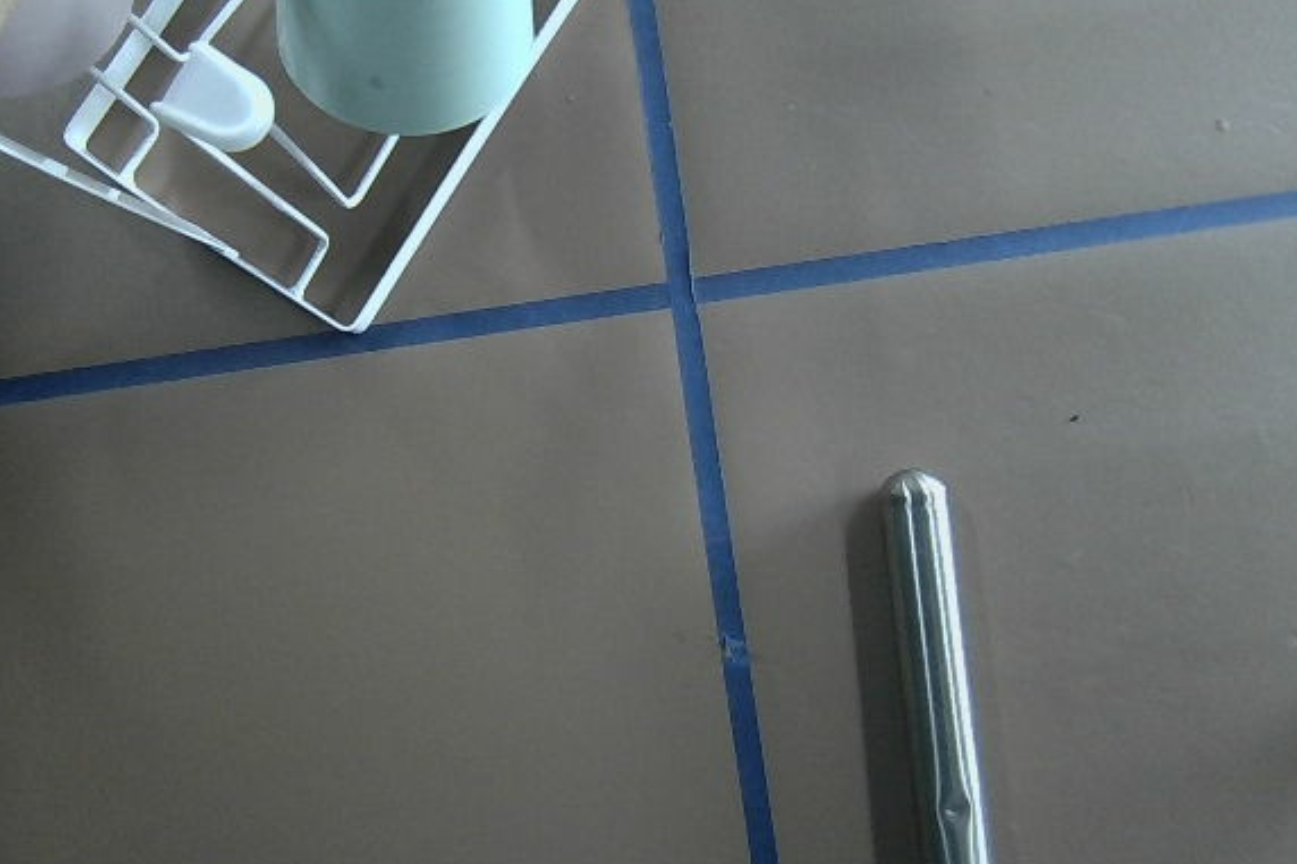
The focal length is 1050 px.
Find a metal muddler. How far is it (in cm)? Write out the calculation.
Location: (944, 726)
Opposite edges: (910, 716), (973, 708)
Size in pixels = sqrt((973 - 910)^2 + (716 - 708)^2) = 64 px
True size ≈ 2.2 cm
Distance = focal length * true size / size in pixels = 1050 * 2.2 / 64 = 36.1 cm
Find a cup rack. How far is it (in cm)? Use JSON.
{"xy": [218, 100], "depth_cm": 24.0}
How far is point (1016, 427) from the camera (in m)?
0.389
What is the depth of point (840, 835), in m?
0.389
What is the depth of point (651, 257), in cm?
39.4
